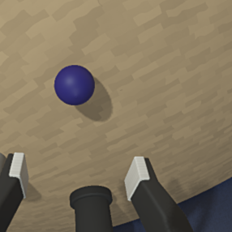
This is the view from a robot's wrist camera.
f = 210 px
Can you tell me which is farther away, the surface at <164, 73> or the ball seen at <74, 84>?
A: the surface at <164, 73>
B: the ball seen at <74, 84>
A
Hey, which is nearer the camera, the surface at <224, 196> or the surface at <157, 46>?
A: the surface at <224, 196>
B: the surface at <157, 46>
B
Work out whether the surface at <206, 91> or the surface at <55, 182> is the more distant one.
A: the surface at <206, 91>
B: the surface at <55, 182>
B
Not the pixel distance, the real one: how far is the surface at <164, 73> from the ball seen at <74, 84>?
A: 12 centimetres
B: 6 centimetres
A
